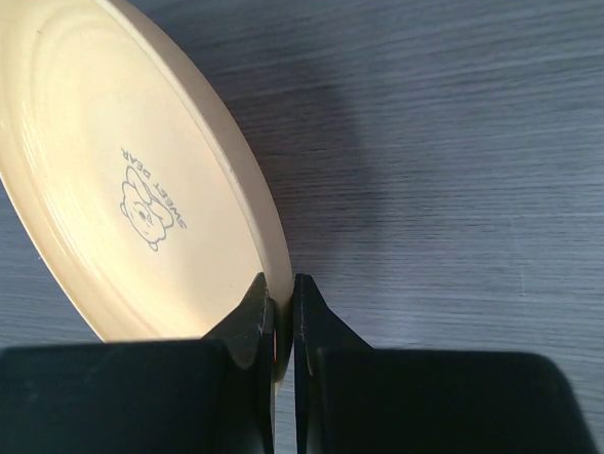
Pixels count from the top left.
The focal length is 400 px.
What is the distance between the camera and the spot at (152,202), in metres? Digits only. 0.185
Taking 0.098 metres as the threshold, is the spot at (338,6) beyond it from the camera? yes
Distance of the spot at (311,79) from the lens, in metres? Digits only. 0.195
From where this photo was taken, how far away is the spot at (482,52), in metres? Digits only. 0.171
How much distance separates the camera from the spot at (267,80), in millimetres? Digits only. 202
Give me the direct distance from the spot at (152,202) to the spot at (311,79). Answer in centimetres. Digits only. 9.6
